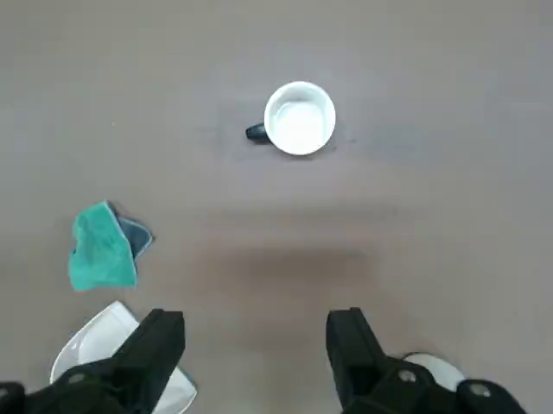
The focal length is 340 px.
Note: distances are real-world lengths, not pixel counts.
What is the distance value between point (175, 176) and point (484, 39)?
528 millimetres

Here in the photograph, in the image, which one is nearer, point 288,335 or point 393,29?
point 393,29

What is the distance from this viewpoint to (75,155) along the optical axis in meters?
0.545

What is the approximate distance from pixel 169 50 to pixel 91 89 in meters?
0.141

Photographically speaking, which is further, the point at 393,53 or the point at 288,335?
the point at 288,335

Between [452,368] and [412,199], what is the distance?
303 mm

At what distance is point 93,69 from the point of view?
1.713 ft

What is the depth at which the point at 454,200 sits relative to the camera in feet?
1.801

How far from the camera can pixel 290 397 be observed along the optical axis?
2.007ft

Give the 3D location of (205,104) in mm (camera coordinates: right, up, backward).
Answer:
(-117, 168, -529)

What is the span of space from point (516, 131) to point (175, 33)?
55.9 cm

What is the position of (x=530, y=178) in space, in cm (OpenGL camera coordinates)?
(41.0, 5.3, -54.2)

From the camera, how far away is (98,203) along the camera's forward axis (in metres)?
0.557

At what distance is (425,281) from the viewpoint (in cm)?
57.2

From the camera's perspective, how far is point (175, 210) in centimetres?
55.7

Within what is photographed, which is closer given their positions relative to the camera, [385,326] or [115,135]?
[115,135]

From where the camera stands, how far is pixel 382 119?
0.529 meters

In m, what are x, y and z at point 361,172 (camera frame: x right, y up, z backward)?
(0.134, 0.063, -0.543)

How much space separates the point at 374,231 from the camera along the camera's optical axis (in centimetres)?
55.9

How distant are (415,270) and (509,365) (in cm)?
25.4

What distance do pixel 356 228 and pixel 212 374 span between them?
0.372 m
